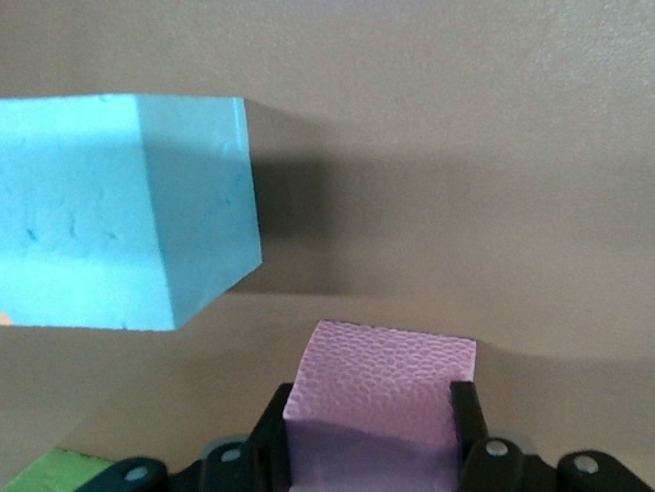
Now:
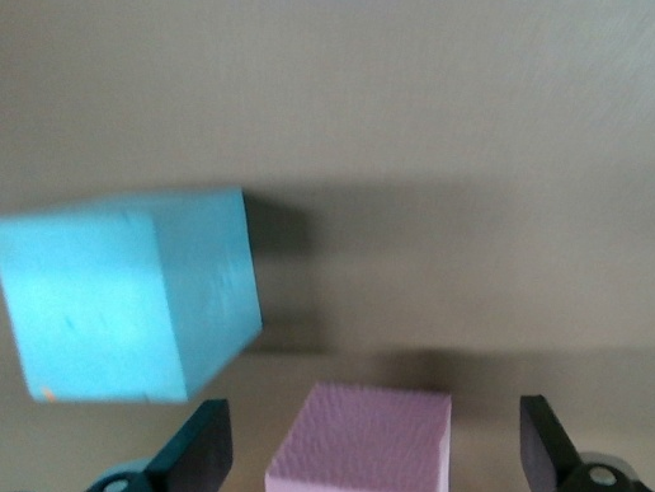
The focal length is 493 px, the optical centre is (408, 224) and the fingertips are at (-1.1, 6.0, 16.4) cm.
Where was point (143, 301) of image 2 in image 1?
[122, 204]
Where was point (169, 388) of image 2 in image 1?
[153, 317]
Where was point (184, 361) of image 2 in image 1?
[172, 285]
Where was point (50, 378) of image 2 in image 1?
[6, 300]
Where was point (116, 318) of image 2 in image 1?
[88, 226]
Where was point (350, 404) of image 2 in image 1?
[363, 344]
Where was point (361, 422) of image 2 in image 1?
[377, 361]
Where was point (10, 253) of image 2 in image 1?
out of view
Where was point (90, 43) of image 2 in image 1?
out of view
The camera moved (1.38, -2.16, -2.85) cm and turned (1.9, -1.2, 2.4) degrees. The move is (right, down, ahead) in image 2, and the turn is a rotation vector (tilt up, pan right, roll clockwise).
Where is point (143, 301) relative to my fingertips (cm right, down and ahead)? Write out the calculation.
In image 1: (122, 204)
Lens distortion: small
With the camera's turn undone = (122, 204) rotated by (-1.9, 1.2, -2.4) degrees = (136, 232)
Disparity in y = 232 - 301 = -69 px
Pixels from centre = 232 - 224 = 8 px
Depth = (focal length * move down - pixels from centre * move ahead) / disparity = (493 * (-2.16) - 8 * (-2.85)) / (-69) = (-1064.88 - (-22.8)) / (-69) = -1042.08 / (-69) = 15.1 cm
Right of the camera = (x - centre x) * depth / focal length = (143 - 408) * 15.1 / 493 = -8.1 cm
Down from the camera = (y - centre y) * depth / focal length = (301 - 224) * 15.1 / 493 = 2.4 cm
Offset = (right, down, depth) - fingertips = (-8.1, 2.4, 15.1) - (-1.1, 6.0, 16.4) = (-7.0, -3.6, -1.3) cm
Between the fingers? no
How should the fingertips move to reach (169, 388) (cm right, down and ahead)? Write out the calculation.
In image 1: (153, 317)
Lens distortion: small
With the camera's turn undone = (153, 317) rotated by (-1.9, 1.2, -2.4) degrees = (169, 343)
Disparity in y = 343 - 388 = -45 px
Pixels from centre = 343 - 224 = 119 px
Depth = (focal length * move down - pixels from centre * move ahead) / disparity = (493 * (-2.16) - 119 * (-2.85)) / (-45) = (-1064.88 - (-339.15)) / (-45) = -725.73 / (-45) = 16.1 cm
Right of the camera ~ -7.9 cm
Down from the camera ~ 5.4 cm
Offset = (right, down, depth) - fingertips = (-7.9, 5.4, 16.1) - (-1.1, 6.0, 16.4) = (-6.8, -0.6, -0.3) cm
Between the fingers? no
